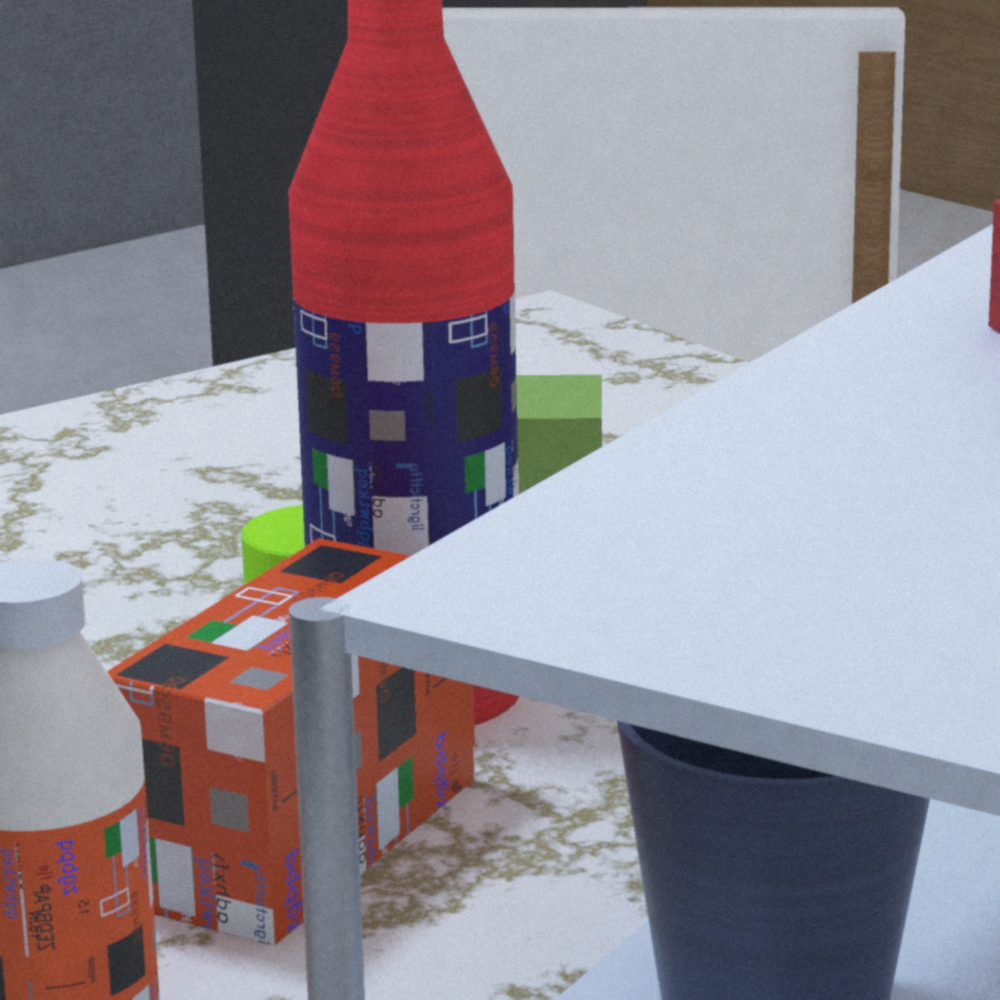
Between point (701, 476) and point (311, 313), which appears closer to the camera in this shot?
point (701, 476)

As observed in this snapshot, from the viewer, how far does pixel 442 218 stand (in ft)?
3.04

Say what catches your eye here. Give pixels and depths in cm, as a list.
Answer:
- cup (768, 872): 73.0 cm

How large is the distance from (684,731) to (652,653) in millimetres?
26

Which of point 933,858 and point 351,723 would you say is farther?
point 933,858

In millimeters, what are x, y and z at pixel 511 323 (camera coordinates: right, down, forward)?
(4, -60, 964)

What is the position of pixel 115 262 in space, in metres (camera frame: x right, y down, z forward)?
(-0.630, -0.389, 4.638)

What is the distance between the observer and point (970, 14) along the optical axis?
187.72 inches

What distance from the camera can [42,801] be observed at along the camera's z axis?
733 mm

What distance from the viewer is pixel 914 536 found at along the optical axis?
70.2cm

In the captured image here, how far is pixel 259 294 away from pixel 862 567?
290.3 cm

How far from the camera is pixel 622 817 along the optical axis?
0.93 meters

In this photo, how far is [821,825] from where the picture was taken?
2.372ft

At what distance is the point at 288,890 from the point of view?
33.56 inches

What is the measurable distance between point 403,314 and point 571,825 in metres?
0.18

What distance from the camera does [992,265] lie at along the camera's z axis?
853 millimetres

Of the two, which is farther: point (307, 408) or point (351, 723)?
point (307, 408)

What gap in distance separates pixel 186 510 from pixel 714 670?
1.965 ft
